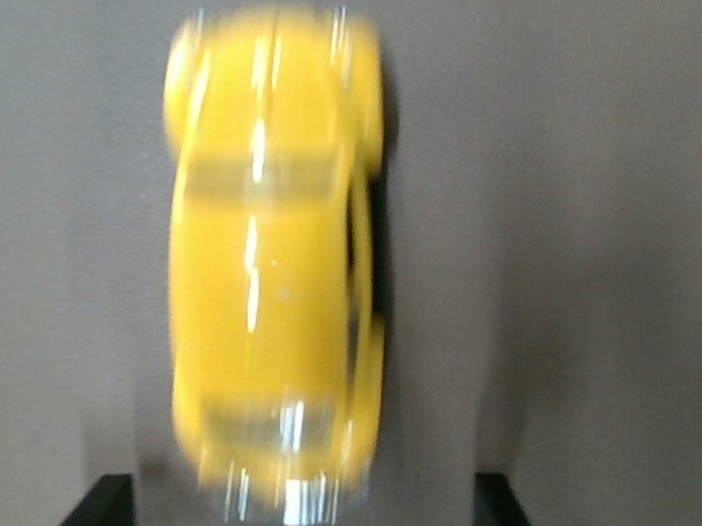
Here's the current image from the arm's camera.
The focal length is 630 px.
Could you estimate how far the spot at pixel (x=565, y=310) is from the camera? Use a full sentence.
In camera coordinates, the spot at pixel (x=565, y=310) has a depth of 14.9 centimetres.
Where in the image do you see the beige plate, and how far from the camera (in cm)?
I don't see the beige plate anywhere in the frame.
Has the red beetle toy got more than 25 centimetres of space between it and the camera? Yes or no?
I can't spot any red beetle toy.
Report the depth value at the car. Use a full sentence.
From where the picture was taken, the car is about 11.9 centimetres away.
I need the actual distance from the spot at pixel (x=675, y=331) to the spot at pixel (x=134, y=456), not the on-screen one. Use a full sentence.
The 3D distance between the spot at pixel (x=675, y=331) and the spot at pixel (x=134, y=456) comes to 13.4 centimetres.
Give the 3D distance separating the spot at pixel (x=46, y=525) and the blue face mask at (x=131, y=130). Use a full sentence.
This photo doesn't show any blue face mask.
